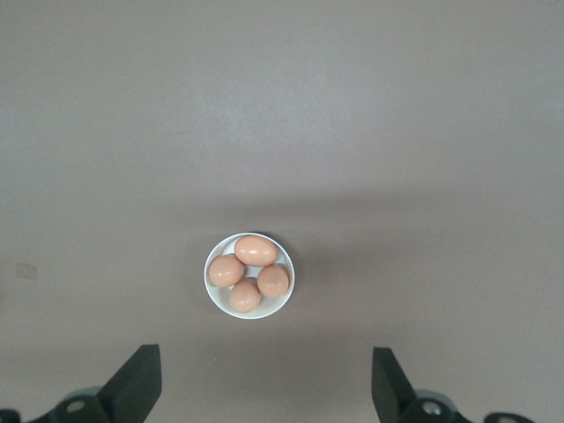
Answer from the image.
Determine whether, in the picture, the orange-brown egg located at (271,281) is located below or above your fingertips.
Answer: Above.
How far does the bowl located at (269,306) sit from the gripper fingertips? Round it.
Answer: 33 centimetres.
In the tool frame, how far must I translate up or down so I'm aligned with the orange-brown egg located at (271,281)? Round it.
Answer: 5 centimetres down.
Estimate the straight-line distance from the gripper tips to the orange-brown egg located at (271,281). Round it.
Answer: 31 centimetres.
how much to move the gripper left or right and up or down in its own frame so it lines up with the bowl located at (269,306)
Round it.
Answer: 2 centimetres left and 9 centimetres down.
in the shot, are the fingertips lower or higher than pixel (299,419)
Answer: Higher.
